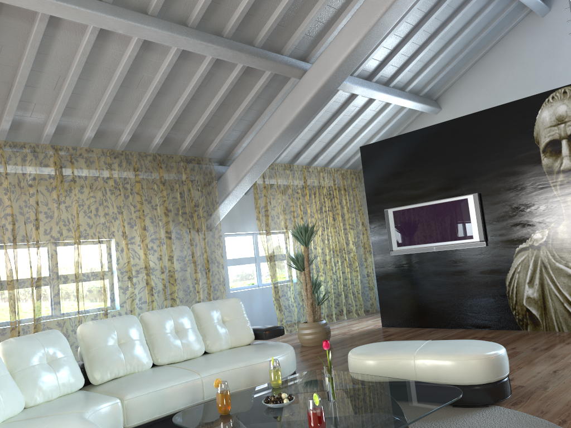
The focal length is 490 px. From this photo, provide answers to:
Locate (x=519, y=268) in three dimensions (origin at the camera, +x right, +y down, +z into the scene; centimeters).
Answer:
(267, 62, 562)

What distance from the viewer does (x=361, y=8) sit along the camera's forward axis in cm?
520

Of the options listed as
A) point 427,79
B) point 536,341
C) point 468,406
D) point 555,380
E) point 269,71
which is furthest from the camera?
point 427,79

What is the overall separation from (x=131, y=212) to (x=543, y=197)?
26.6 ft

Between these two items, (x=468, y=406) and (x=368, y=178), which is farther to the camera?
(x=368, y=178)

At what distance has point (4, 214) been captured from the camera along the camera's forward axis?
993 cm

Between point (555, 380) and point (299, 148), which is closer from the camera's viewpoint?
point (555, 380)

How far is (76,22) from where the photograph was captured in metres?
4.33

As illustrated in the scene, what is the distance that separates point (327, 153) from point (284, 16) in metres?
3.28

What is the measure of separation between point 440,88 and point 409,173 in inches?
86.1

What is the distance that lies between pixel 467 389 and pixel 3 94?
184 inches

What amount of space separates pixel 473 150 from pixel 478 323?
2092 millimetres

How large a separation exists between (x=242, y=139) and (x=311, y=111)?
1311 millimetres

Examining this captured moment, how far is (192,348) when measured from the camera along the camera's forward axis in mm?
3865

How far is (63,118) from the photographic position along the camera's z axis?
5.22 metres

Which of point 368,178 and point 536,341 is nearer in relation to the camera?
point 536,341

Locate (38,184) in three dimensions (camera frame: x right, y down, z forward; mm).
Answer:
(-5067, -600, 10132)

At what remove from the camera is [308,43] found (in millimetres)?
5804

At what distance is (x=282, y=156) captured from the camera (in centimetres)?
763

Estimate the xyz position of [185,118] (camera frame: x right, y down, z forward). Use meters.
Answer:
(-1.21, -1.16, 6.03)

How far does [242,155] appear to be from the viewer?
6616mm

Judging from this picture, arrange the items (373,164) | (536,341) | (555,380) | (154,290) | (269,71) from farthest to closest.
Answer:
(154,290), (373,164), (269,71), (536,341), (555,380)

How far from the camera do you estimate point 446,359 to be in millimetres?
3233
